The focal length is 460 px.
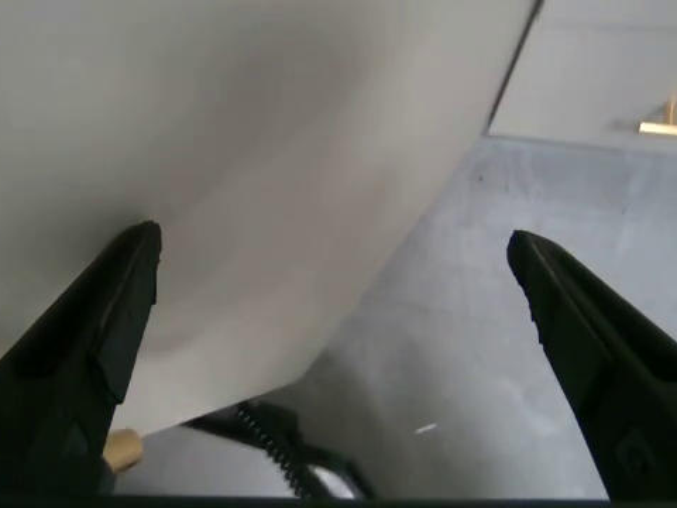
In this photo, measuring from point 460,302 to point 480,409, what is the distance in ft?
0.474

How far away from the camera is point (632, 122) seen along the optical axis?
0.528 meters

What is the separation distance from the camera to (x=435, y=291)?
0.665m

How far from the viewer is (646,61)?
0.425 metres

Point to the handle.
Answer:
(123, 452)

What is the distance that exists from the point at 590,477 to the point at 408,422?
0.233 m

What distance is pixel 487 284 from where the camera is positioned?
2.152ft

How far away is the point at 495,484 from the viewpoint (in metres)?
0.618

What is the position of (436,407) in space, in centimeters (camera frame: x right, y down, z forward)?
(13.2, 20.8, 63.9)

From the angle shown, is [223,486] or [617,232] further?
[617,232]

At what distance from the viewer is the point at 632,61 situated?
1.403 ft

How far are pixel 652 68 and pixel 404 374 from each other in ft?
1.455

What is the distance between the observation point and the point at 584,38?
408 mm

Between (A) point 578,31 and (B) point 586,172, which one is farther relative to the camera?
(B) point 586,172

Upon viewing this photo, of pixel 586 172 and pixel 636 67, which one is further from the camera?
pixel 586 172

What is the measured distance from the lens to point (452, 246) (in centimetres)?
67.3

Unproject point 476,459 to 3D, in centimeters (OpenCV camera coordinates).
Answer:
(18.1, 27.2, 62.5)

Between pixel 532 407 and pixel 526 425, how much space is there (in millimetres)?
25
